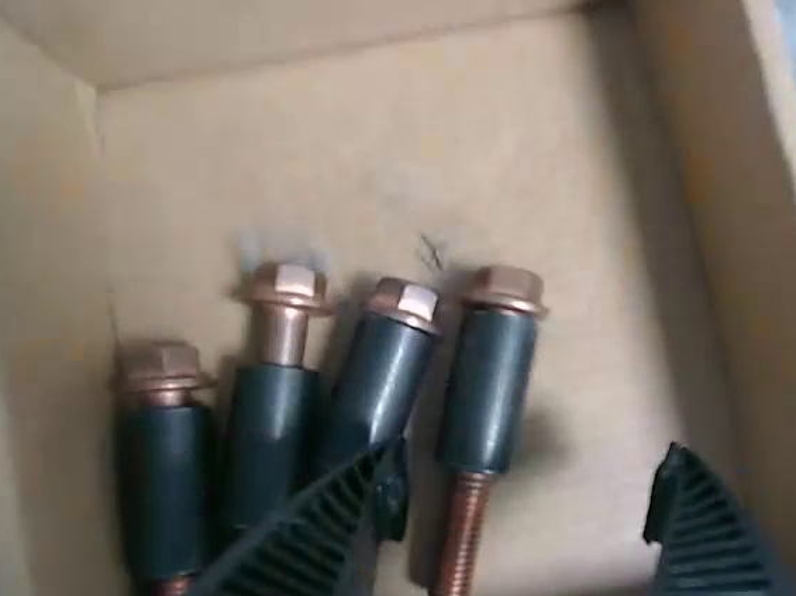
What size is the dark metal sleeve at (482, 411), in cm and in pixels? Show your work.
Physical span ≈ 3.6 cm
Endpoints: (470, 471), (502, 312)
Span in pixels = √((502 - 470)² + (471 - 312)²) = 162 px
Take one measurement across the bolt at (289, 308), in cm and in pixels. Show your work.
Physical span ≈ 2.4 cm
Endpoints: (289, 264), (289, 365)
Span in pixels = 365 - 264 = 101 px
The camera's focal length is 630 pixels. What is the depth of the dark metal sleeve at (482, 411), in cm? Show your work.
Depth = focal length × physical span / span in pixels = 630 × 3.6 / 162 = 14.0 cm
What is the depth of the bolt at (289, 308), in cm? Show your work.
Depth = focal length × physical span / span in pixels = 630 × 2.4 / 101 = 15.0 cm
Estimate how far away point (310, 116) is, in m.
0.168
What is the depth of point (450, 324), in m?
0.160
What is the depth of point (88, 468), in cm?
13.3
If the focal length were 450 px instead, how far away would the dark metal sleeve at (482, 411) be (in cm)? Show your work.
Depth = focal length × physical span / span in pixels = 450 × 3.6 / 162 = 10.0 cm
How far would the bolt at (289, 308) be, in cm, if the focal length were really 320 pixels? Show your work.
Depth = focal length × physical span / span in pixels = 320 × 2.4 / 101 = 7.6 cm
